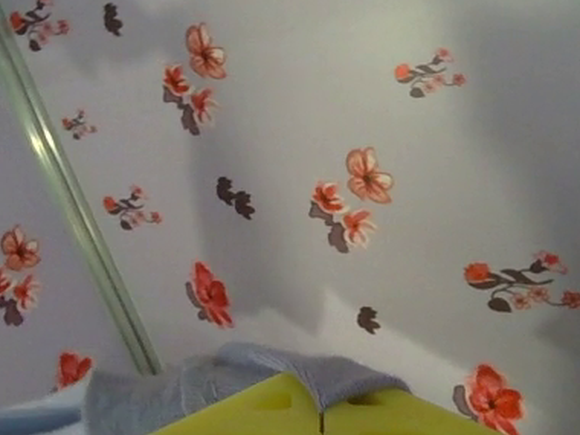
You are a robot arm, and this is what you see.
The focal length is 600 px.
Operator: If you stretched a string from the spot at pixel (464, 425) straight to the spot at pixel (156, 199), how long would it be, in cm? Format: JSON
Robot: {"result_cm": 82.8}
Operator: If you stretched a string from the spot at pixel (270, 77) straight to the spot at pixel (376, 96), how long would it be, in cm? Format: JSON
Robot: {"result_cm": 12.8}
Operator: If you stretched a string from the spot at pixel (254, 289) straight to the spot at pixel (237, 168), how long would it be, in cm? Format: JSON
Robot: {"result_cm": 19.0}
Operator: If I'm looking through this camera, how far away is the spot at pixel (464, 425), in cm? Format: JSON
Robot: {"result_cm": 7.3}
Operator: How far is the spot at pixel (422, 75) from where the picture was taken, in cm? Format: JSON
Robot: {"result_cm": 56.7}
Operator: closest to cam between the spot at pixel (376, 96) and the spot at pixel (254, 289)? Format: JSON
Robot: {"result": "spot at pixel (376, 96)"}
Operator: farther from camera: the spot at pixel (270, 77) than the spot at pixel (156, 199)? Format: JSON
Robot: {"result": false}
